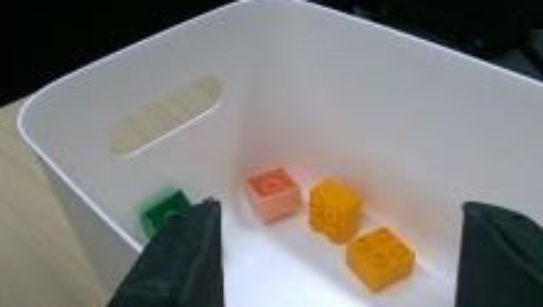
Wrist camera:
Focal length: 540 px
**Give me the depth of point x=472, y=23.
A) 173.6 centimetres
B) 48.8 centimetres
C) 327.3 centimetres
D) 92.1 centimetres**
A

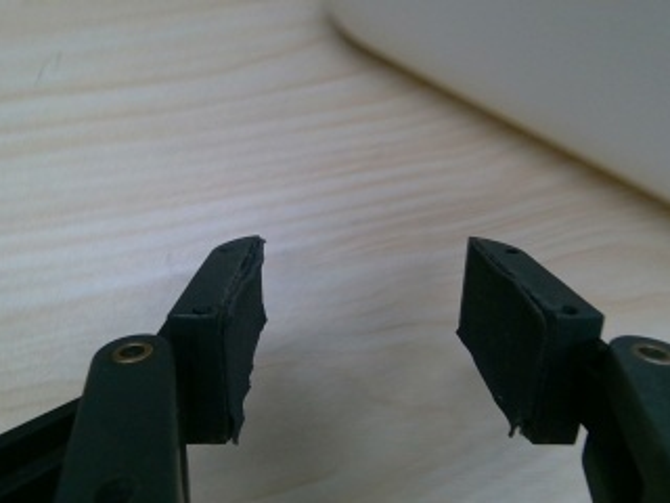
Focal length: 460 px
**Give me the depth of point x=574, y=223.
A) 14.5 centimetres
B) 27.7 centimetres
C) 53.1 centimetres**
A

